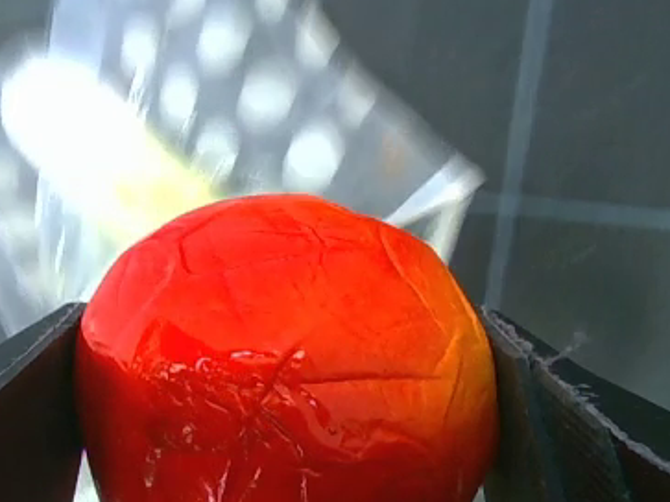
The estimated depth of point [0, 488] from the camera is 90 mm.
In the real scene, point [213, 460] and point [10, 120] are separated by 405 mm, point to point.
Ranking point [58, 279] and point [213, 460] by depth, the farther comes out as point [58, 279].
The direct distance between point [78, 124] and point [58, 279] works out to 90 mm.
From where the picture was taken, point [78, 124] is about 409 mm away.
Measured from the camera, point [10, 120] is 442 mm away.
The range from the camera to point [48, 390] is 107 mm.
